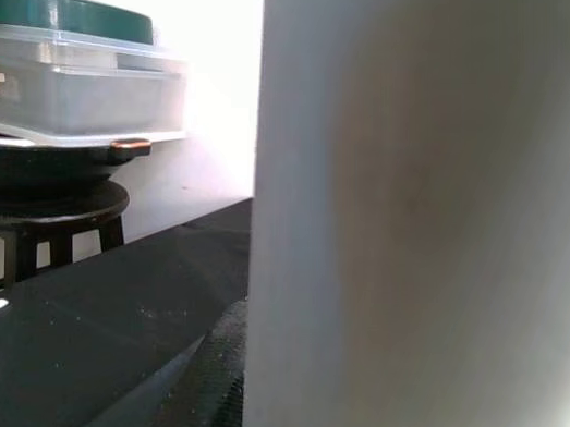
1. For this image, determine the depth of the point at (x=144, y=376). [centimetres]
Estimated at 32.4 cm.
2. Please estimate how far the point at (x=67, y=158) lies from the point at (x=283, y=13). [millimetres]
Looks like 666 mm.
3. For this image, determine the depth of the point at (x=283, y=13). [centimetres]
7.3 cm from the camera.
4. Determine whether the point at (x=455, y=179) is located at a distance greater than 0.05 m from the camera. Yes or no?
Yes.
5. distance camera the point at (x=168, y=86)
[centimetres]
Around 74.0 cm.
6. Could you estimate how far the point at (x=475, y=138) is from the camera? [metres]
Approximately 0.085 m.
